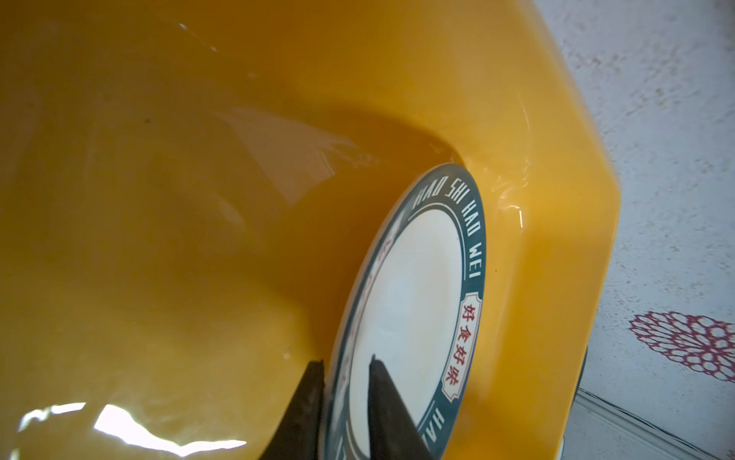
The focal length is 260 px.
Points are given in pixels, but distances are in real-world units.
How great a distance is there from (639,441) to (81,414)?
3.642 feet

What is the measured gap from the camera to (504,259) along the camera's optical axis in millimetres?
239

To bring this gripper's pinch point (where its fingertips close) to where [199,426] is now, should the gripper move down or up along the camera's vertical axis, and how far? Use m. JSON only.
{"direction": "down", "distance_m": 0.024}

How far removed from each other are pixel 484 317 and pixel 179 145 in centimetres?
26.5

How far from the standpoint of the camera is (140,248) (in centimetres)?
8.3

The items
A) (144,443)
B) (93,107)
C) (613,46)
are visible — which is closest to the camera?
(93,107)

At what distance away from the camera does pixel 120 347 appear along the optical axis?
8.4 cm

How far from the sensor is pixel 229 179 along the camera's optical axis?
0.310 ft

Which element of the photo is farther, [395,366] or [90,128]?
[395,366]

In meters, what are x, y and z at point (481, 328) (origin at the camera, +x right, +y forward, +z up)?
(0.128, 0.242, -0.089)

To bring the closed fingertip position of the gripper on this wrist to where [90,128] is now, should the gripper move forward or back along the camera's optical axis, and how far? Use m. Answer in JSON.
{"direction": "back", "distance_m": 0.024}

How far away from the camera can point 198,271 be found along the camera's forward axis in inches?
3.70

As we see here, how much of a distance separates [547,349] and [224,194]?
279 millimetres

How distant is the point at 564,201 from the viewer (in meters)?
0.197

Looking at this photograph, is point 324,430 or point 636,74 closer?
point 324,430

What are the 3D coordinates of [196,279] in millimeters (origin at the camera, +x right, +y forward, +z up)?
(-54, 94, -17)

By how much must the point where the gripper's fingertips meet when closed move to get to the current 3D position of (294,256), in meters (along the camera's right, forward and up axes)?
(-0.022, 0.021, 0.039)

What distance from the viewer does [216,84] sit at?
85 millimetres

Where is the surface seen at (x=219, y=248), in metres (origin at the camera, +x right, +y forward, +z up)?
(-0.047, 0.097, -0.007)

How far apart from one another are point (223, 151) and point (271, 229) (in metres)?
0.033

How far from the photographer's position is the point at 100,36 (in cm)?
6.7

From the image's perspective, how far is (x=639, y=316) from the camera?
41.9 centimetres

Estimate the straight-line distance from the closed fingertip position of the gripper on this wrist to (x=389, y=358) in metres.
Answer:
0.065

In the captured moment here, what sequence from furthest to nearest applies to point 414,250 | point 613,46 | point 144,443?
point 613,46
point 414,250
point 144,443

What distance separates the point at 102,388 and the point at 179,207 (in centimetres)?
5.9

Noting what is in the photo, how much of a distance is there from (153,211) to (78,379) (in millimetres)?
53

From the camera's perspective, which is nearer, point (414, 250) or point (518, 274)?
point (414, 250)
